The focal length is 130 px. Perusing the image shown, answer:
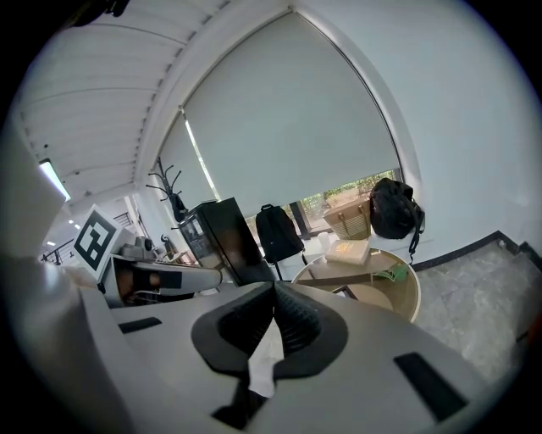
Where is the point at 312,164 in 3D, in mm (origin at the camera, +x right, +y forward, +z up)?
(314, 954, 427)

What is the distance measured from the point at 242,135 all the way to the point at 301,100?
0.614m

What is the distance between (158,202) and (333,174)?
314.1 centimetres

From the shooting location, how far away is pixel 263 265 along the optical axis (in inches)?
48.73

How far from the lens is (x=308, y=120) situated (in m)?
0.836

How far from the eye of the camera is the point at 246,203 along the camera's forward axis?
1.359 m

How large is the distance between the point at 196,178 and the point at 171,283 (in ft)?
6.000

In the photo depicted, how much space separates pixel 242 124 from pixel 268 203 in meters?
0.818

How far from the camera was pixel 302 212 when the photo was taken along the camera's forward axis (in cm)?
121.0

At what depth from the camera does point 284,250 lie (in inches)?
42.77

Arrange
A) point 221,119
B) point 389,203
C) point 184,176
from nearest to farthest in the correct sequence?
1. point 389,203
2. point 221,119
3. point 184,176

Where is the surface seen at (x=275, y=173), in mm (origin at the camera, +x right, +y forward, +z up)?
(19, 1110, 404)

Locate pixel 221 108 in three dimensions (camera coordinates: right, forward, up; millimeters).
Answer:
(-556, 1071, 1173)

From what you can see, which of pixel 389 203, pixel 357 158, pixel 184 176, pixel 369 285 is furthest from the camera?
pixel 184 176

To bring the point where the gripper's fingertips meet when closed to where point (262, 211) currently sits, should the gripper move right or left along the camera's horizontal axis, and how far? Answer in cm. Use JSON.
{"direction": "left", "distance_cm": 9.9}

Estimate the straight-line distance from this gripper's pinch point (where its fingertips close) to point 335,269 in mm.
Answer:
703

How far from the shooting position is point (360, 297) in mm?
427

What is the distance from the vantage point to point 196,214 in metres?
0.807

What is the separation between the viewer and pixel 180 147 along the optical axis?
1499 millimetres

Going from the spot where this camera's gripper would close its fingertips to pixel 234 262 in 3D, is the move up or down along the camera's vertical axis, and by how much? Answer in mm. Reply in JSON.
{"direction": "down", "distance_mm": 288}

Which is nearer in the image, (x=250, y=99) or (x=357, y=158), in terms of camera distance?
(x=357, y=158)

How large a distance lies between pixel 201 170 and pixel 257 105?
3.408ft

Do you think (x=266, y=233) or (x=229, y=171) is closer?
(x=266, y=233)

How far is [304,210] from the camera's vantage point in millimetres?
1245

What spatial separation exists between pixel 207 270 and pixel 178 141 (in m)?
2.238

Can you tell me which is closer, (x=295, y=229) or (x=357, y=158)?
(x=357, y=158)

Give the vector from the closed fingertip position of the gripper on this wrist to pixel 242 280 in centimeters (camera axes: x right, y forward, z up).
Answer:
(-24.1, 85.2, -44.9)
